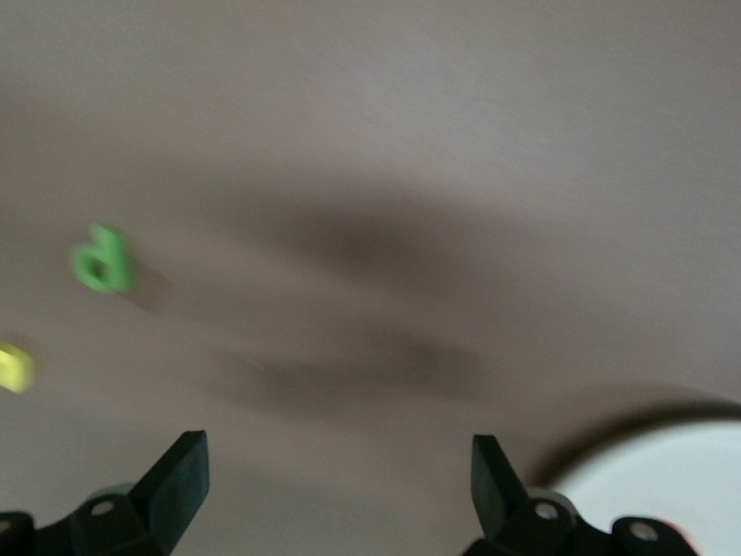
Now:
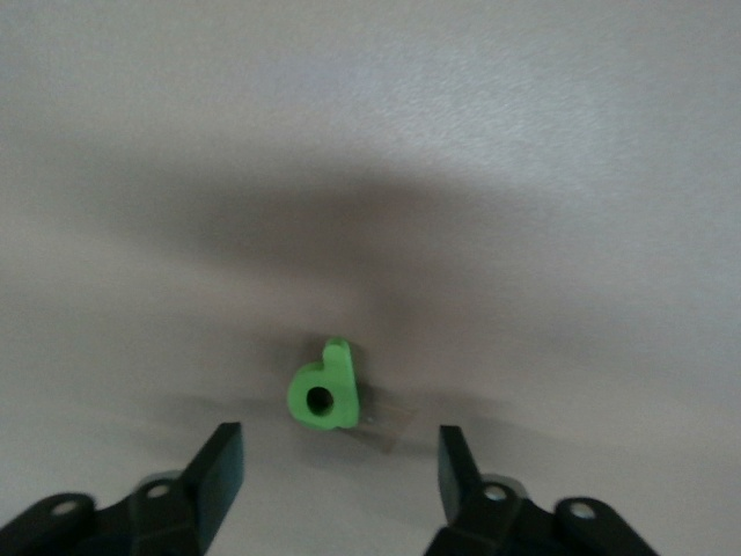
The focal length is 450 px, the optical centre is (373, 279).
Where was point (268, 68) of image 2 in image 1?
[47, 34]
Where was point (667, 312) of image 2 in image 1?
[324, 209]
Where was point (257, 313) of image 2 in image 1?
[57, 206]
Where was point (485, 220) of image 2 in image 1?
[196, 142]
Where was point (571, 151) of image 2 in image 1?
[245, 94]
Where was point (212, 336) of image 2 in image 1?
[29, 223]
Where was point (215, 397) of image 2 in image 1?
[35, 269]
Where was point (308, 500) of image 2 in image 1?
[103, 349]
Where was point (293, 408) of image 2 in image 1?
[79, 273]
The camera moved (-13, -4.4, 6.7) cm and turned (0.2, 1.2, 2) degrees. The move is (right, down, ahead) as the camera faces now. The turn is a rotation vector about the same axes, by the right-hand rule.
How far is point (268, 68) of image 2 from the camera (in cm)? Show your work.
Match in image 1: (47, 34)
Lens distortion: small
Corrected for the turn = (47, 34) rotated by (-0.2, -1.2, -2) degrees = (25, 44)
Disparity in x = 25 - 268 = -243 px
Pixels from centre = 25 - 373 = -348 px
Depth = (focal length * move right - pixels from centre * move ahead) / disparity = (450 * (-13) - (-348) * 6.7) / (-243) = (-5850 - (-2331.6)) / (-243) = -3518.4 / (-243) = 14.5 cm
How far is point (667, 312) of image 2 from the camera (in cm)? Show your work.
Match in image 1: (324, 209)
Lens distortion: small
Corrected for the turn = (324, 209) rotated by (-0.2, -1.2, -2) degrees = (312, 212)
Disparity in x = 312 - 667 = -355 px
Pixels from centre = 312 - 373 = -61 px
Depth = (focal length * move right - pixels from centre * move ahead) / disparity = (450 * (-13) - (-61) * 6.7) / (-355) = (-5850 - (-408.7)) / (-355) = -5441.3 / (-355) = 15.3 cm
